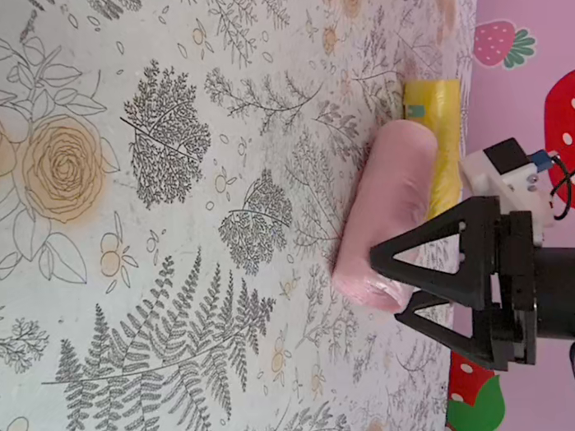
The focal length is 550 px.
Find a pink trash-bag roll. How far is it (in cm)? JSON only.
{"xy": [389, 210], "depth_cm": 40.6}
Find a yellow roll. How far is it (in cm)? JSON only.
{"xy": [433, 101], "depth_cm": 50.3}
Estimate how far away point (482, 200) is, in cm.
35.6
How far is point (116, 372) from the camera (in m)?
0.23
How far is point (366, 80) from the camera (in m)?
0.44
